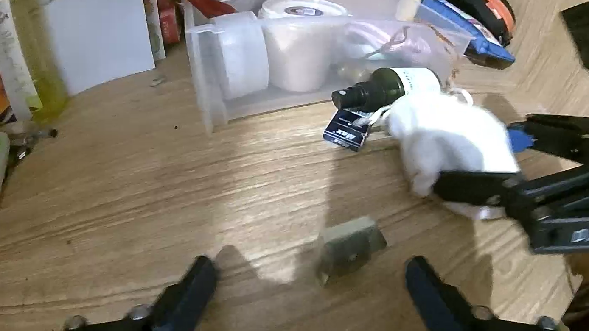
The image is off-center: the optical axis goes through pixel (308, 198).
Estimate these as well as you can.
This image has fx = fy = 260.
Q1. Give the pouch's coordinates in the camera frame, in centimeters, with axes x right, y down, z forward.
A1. (7.9, -2.8, 13.0)

